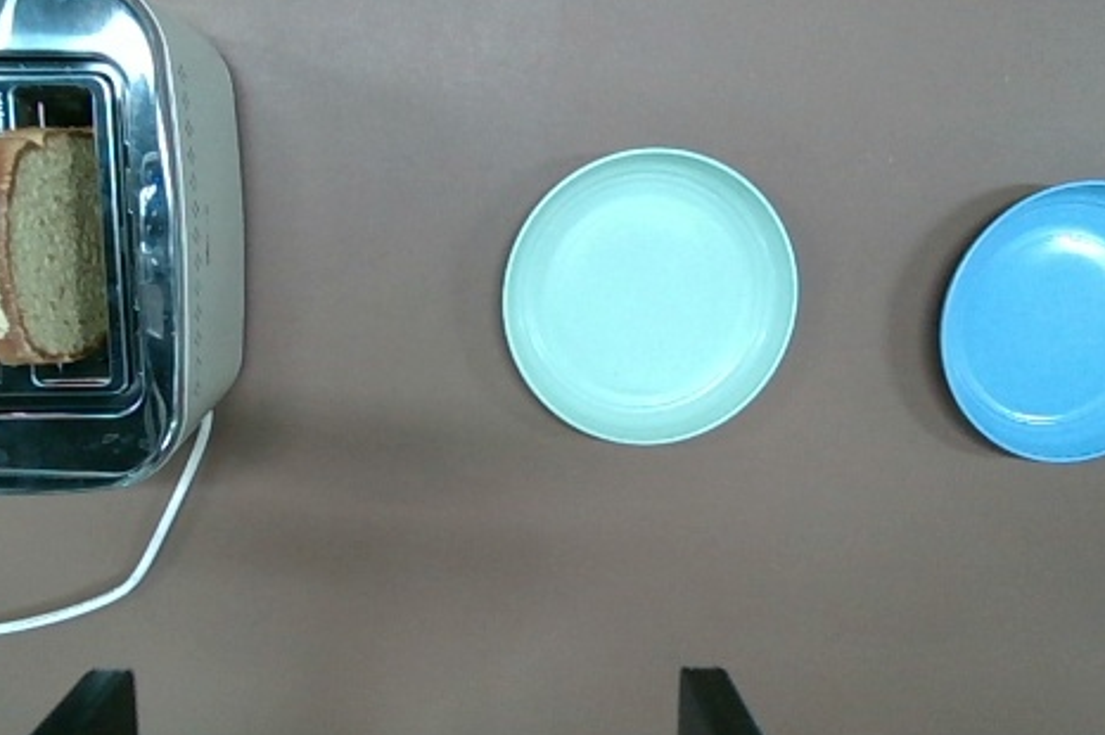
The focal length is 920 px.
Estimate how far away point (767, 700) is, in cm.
69.3
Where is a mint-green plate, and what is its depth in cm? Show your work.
Location: (648, 276)
Edges: (650, 150), (650, 444)
Span in pixels = 444 - 150 = 294 px
Real span: about 19.8 cm
Distance from the camera = focal length * real span / span in pixels = 920 * 19.8 / 294 = 62.0 cm
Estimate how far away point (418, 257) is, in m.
0.618
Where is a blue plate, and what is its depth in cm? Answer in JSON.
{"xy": [1082, 299], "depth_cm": 64.4}
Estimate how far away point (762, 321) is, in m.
0.630
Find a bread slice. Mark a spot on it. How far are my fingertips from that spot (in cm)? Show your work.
Where the fingertips would meet: pixel (412, 687), depth: about 16.4 cm
Bread slice: pixel (32, 221), depth: about 39.5 cm
Ahead = object depth - fingertip depth = 39.5 - 16.4 = 23.1 cm
Right of the fingertips: about -17.9 cm
Down from the fingertips: about -11.3 cm
Total distance = sqrt(ahead^2 + right^2 + down^2) = sqrt(23.1^2 + (-17.9)^2 + (-11.3)^2) = 31.3 cm
